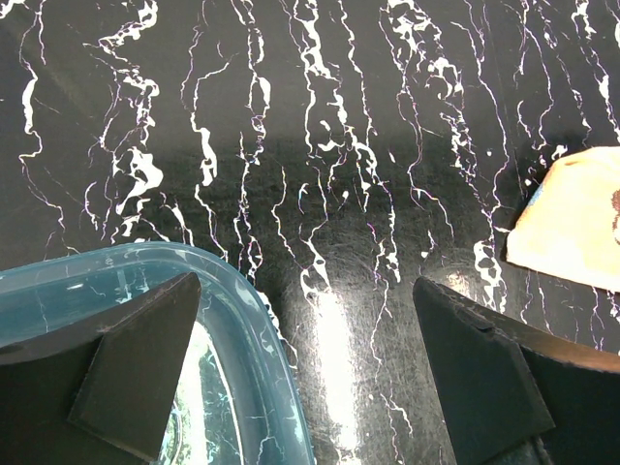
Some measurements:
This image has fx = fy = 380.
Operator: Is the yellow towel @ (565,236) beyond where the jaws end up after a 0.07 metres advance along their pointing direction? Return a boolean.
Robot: true
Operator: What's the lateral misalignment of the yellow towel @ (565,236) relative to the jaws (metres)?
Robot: Roughly 0.247 metres right.
